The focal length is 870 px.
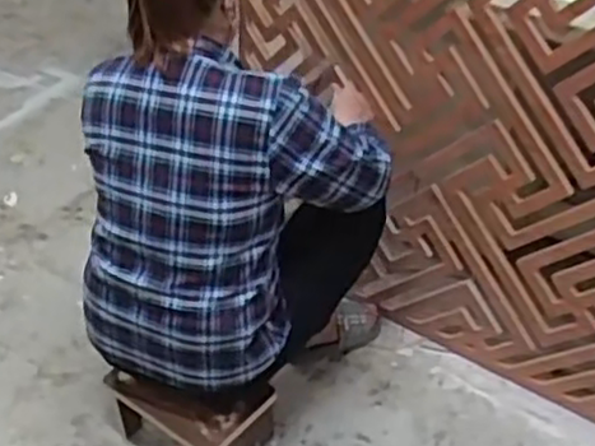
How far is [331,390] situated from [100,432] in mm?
484

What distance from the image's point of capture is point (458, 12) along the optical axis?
1549 millimetres

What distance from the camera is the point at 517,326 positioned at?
177.6 cm

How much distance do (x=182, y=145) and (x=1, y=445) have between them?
0.793 m

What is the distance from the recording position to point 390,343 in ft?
6.166

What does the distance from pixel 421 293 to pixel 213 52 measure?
0.793 metres

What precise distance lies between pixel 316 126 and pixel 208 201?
204mm

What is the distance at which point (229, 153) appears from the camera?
4.317 feet

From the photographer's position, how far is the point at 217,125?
1.311 m

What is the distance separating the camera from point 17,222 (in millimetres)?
2258

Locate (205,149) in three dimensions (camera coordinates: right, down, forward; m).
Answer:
(-0.141, -0.110, 1.318)

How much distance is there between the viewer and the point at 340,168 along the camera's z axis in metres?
1.399

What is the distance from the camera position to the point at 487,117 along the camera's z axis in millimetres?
1608

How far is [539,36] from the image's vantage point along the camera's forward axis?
147.9 centimetres

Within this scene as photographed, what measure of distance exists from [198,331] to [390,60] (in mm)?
647

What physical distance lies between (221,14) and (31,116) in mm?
1449

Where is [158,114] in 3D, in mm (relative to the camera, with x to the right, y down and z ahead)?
(-217, -167, 1343)

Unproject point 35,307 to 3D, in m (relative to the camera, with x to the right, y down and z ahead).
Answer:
(-0.629, 0.203, 2.027)
